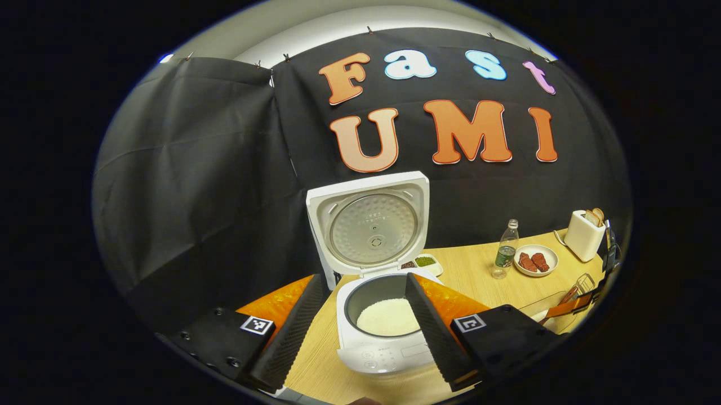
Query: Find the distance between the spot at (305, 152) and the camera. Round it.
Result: 0.96 m
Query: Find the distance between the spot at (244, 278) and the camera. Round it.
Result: 0.58 m
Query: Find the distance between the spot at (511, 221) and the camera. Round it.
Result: 0.38 m
